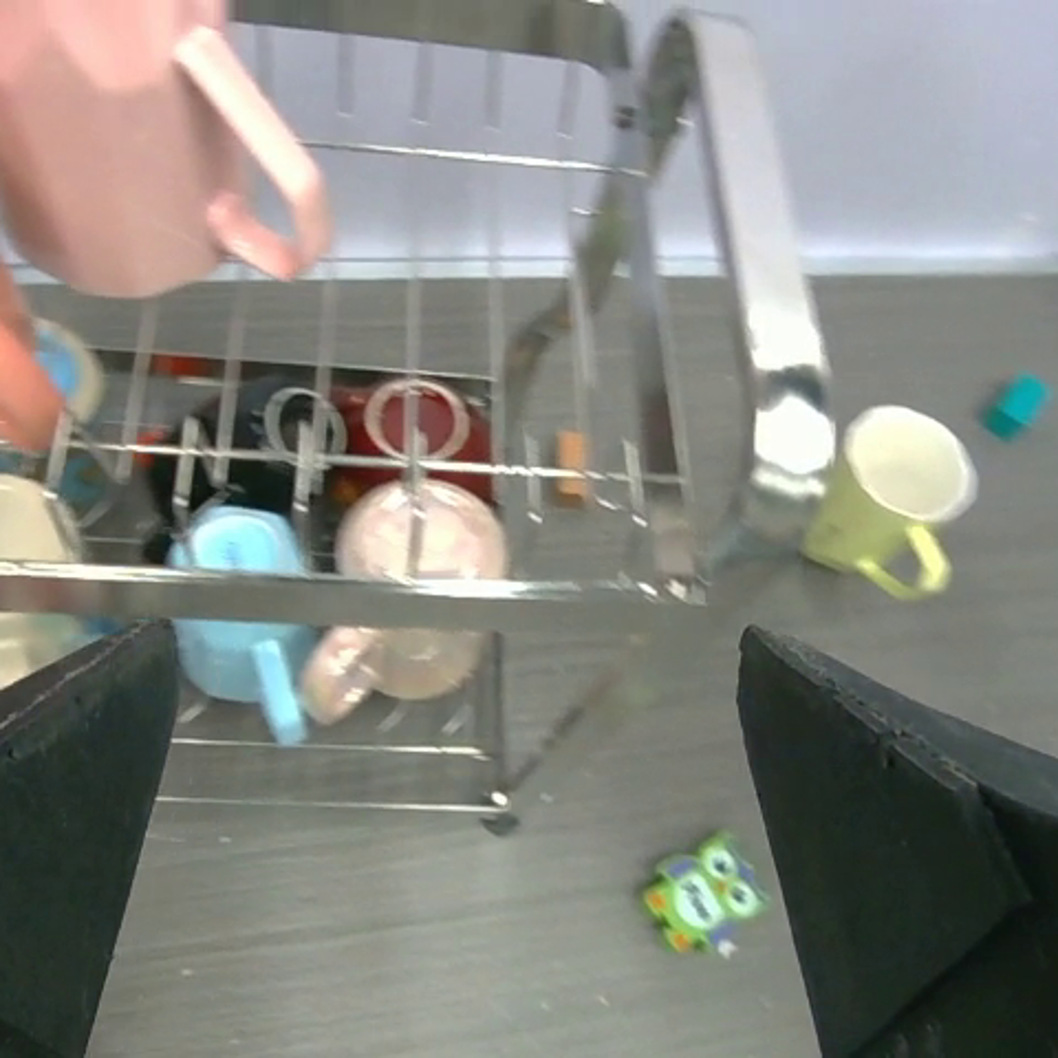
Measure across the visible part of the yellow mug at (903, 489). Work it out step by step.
Physical span ~ 11.3 cm
Edge pixels: (870, 578), (930, 419)
Span in the image = sqrt((930 - 870)**2 + (578 - 419)**2) = 170 px
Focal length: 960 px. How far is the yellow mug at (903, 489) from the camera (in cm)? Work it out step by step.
Depth = focal length * physical span / span in the image = 960 * 11.3 / 170 = 63.8 cm
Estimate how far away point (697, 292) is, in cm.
80.0
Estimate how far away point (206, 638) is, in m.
0.479
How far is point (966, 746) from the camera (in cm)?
9.6
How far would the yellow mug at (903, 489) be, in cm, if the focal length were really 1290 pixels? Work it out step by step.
Depth = focal length * physical span / span in the image = 1290 * 11.3 / 170 = 85.7 cm
